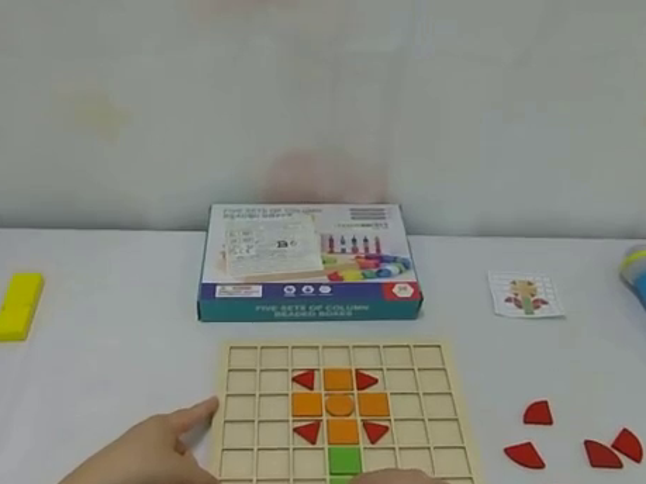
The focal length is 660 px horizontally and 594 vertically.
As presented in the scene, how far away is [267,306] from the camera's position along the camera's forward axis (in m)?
0.668

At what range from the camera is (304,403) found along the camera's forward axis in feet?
1.954

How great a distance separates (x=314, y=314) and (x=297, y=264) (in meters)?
0.065

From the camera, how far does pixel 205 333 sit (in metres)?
0.654

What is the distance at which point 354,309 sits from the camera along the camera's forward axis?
67.6 cm

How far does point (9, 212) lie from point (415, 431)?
0.573m

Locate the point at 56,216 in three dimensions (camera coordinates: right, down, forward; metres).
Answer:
(-0.336, -0.036, 0.816)

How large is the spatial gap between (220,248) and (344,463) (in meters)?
0.287

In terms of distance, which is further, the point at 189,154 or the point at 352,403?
the point at 189,154

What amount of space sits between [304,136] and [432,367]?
0.996 feet

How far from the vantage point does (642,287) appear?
0.717 m

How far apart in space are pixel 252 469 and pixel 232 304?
0.621ft

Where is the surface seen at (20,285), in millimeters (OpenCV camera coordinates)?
(-329, 52, 701)

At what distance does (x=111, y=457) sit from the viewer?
0.461 metres

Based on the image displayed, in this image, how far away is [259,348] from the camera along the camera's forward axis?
64.2 centimetres

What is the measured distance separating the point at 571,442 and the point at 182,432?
33.5 cm

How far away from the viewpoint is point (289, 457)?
55.5cm

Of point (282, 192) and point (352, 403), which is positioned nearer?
point (352, 403)

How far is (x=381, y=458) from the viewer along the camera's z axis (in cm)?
55.8

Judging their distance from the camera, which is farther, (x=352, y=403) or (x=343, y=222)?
(x=343, y=222)

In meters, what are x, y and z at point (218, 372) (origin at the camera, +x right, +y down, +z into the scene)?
(-0.099, 0.136, 0.616)
